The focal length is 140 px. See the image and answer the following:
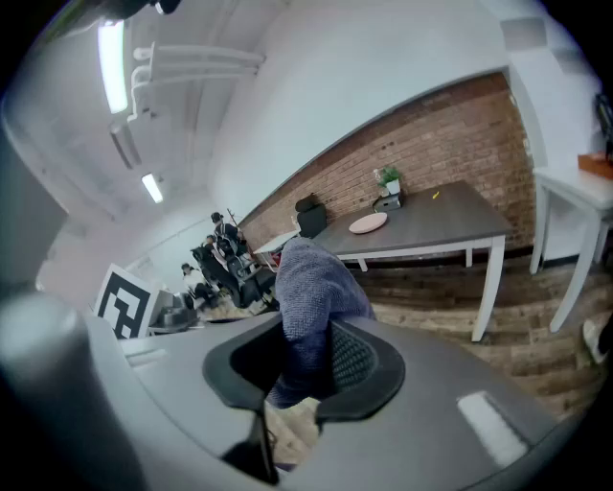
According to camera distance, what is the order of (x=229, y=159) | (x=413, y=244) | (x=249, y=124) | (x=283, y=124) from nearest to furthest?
(x=413, y=244) < (x=283, y=124) < (x=249, y=124) < (x=229, y=159)

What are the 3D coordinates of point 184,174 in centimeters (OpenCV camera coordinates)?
(-283.9, -152.8, 260.7)

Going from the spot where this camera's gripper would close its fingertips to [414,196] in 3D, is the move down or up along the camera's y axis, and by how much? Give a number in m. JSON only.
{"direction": "up", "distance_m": 0.383}

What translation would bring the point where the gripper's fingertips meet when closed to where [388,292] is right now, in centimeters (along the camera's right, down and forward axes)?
(81.7, 46.3, 115.5)

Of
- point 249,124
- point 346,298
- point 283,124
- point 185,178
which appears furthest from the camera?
point 185,178

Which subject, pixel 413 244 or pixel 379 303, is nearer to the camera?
pixel 413 244

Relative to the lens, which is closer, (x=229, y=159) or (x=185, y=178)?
(x=229, y=159)

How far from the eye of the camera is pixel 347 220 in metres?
1.369

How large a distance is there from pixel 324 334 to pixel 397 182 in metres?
1.189

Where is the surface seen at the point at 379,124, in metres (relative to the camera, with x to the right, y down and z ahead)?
(0.588, -0.919, 0.894)

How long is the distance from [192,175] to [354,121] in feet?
12.370

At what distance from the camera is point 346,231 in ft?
3.499

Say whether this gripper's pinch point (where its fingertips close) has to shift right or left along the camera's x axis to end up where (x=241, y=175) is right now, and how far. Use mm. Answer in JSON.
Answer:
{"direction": "left", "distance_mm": 1120}

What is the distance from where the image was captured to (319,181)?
1566 millimetres

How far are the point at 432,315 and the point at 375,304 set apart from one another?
510 mm

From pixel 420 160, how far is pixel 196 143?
339.5 cm

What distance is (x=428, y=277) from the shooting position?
3.584 ft

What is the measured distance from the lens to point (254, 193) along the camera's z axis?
2318mm

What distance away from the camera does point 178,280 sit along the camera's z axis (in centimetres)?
298.5

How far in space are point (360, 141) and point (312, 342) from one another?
4.676ft

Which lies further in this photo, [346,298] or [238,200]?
[238,200]

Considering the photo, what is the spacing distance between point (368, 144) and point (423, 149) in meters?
0.451

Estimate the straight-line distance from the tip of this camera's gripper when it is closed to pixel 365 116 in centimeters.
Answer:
128.6

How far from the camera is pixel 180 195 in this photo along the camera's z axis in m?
3.080

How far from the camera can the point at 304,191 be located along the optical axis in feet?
5.864

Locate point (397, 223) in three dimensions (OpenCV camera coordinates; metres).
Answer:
(0.498, -0.085, 0.712)

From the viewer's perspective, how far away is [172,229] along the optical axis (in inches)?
115.50
